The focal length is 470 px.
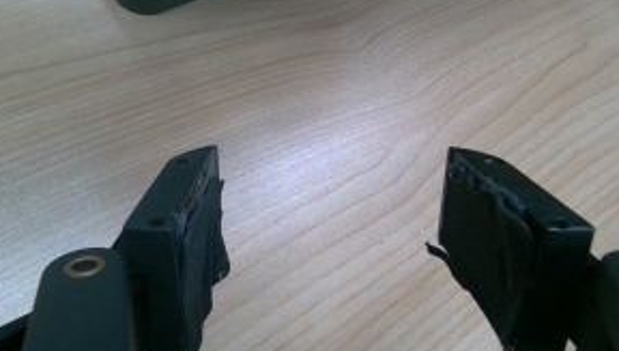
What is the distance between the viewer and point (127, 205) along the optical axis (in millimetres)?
156

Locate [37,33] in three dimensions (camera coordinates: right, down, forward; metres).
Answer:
(-0.102, -0.053, 0.169)

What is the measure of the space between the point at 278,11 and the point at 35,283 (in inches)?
5.75

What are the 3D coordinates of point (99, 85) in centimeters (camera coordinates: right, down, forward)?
(-7.8, -3.4, 16.9)

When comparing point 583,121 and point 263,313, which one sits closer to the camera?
point 263,313

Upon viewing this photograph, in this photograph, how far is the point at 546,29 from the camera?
26.7cm

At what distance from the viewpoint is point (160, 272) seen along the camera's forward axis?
0.227 ft

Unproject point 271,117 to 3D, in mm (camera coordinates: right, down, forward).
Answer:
(-15, -23, 188)

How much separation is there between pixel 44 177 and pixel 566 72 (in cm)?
25.7

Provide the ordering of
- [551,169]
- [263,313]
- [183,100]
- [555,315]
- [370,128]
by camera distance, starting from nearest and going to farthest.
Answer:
[555,315] < [263,313] < [183,100] < [370,128] < [551,169]

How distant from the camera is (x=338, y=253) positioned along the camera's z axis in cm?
17.5

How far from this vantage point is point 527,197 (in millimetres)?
79

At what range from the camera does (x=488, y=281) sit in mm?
85

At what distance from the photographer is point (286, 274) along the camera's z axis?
16.6 cm

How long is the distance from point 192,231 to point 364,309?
10.8 cm

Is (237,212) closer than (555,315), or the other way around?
(555,315)

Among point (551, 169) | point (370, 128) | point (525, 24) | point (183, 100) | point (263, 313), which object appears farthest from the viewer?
point (525, 24)

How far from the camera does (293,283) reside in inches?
6.51

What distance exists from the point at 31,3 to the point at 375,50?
145 mm

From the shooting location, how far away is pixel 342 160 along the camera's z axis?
0.19 meters

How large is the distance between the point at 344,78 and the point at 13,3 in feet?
0.44

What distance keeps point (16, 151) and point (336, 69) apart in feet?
0.43

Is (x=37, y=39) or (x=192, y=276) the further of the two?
(x=37, y=39)
